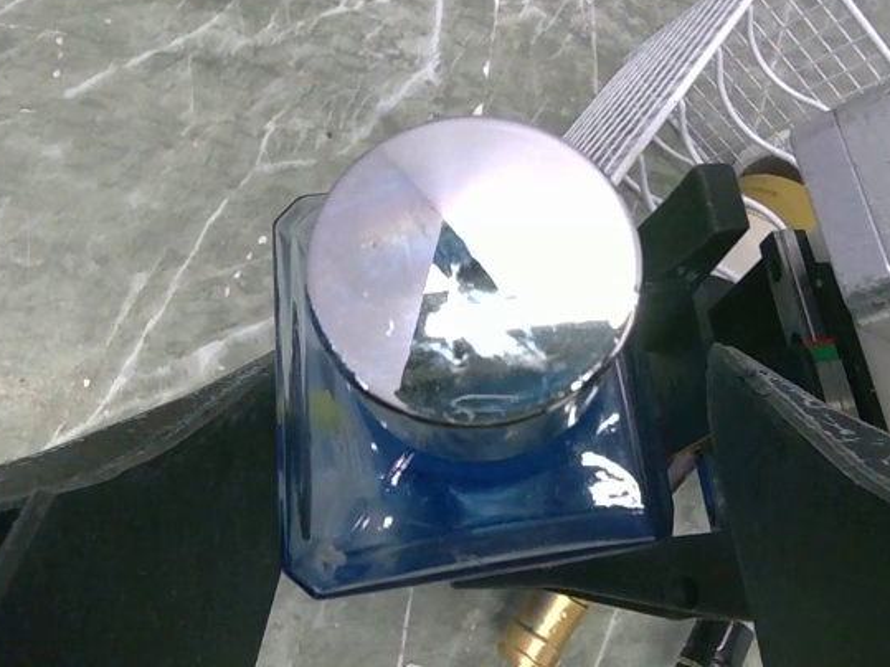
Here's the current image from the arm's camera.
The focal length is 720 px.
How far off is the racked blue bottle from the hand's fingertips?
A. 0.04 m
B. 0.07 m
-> B
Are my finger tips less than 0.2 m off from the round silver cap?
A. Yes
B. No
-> A
